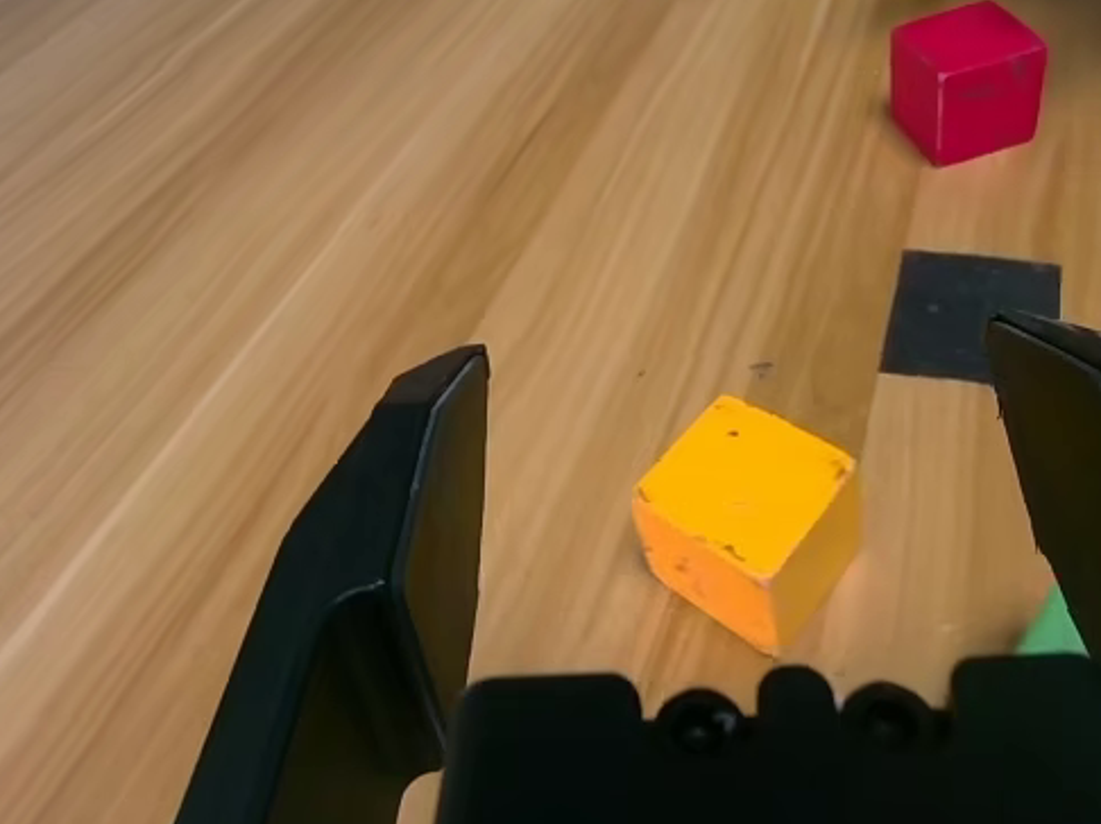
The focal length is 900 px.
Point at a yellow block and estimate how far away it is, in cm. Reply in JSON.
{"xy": [746, 512], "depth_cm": 20.1}
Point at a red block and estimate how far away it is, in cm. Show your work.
Pixel: (968, 69)
Edges: (892, 105), (1046, 58)
Apparent size = sqrt((1046 - 892)**2 + (105 - 58)**2) = 161 px
Physical size ~ 5.7 cm
Depth = focal length * physical size / apparent size = 900 * 5.7 / 161 = 31.9 cm
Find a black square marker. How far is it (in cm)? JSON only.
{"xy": [948, 295], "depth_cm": 28.8}
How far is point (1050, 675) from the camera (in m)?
0.061
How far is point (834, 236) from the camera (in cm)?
31.6
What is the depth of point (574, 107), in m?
0.408
